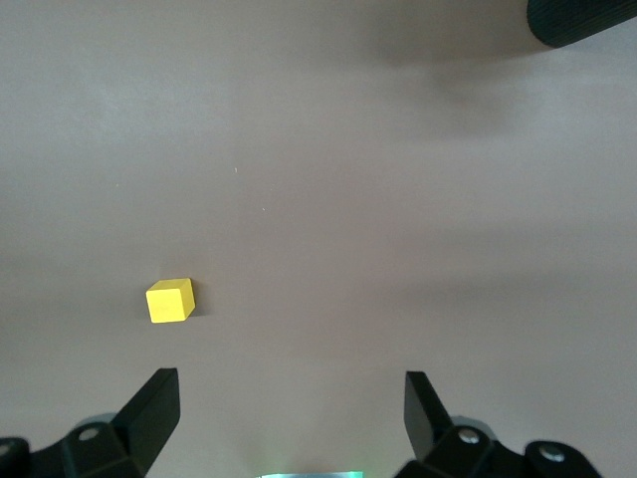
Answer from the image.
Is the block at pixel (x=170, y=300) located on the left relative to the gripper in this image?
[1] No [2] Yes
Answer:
2
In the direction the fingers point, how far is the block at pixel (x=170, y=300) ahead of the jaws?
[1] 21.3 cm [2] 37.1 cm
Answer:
2
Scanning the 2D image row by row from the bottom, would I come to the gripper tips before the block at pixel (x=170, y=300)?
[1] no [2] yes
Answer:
2
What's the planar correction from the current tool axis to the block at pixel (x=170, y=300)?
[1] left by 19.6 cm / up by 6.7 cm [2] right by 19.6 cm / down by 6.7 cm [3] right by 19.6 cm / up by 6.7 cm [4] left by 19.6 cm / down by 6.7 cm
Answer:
4
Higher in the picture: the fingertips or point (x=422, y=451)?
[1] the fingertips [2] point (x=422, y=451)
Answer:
1
